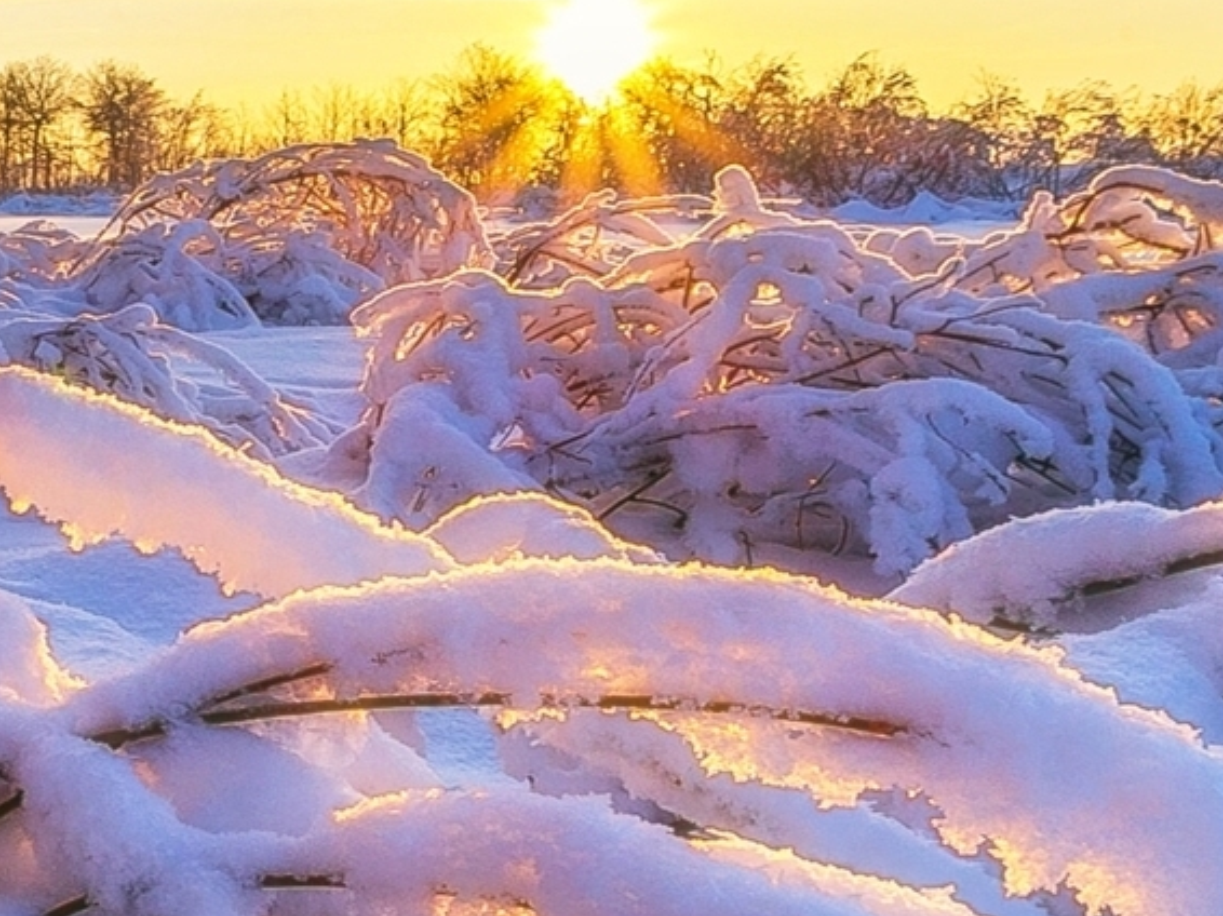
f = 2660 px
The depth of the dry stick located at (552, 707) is 1.6 m.
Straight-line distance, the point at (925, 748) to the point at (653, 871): 0.2 m.
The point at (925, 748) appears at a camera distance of 1.6 m.
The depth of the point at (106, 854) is 1.6 m.
